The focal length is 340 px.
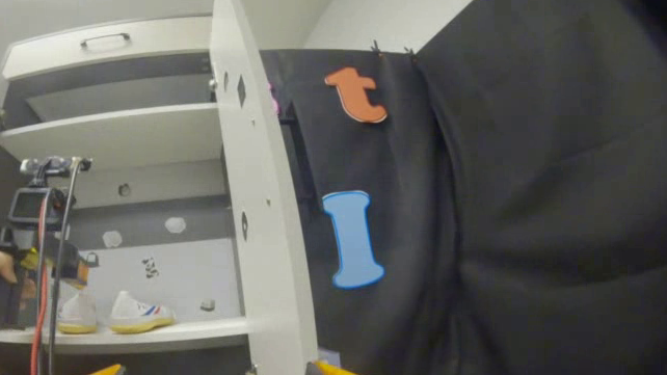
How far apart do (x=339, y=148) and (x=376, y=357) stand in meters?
0.748

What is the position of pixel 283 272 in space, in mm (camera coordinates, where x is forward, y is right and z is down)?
(278, -42, 83)

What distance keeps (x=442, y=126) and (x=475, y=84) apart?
0.778 ft

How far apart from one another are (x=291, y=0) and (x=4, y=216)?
7.736 ft

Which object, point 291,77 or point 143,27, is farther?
point 291,77

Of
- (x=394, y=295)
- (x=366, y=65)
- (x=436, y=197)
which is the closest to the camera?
(x=394, y=295)

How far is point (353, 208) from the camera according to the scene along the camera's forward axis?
1017mm

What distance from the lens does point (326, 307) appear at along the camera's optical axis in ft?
2.922

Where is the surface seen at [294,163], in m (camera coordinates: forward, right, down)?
(1.023, -0.118, -0.083)

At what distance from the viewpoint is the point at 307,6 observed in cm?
218.9

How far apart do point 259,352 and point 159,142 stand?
0.565 metres

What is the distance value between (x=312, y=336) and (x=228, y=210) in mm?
613

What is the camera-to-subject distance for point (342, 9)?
200.2 cm

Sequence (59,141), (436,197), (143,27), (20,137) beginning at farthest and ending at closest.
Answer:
(436,197) > (143,27) > (59,141) > (20,137)

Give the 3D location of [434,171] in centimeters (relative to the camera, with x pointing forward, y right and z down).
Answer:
(114.3, 36.3, -6.9)

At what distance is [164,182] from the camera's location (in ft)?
2.509

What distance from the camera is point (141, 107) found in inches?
29.69

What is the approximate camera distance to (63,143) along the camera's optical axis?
0.540 meters

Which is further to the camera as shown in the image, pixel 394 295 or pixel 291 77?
pixel 291 77

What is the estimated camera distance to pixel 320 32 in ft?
7.648

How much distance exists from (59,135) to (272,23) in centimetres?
218.9

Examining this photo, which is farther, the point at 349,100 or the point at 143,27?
the point at 349,100

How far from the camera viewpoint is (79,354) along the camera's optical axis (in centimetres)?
48.3
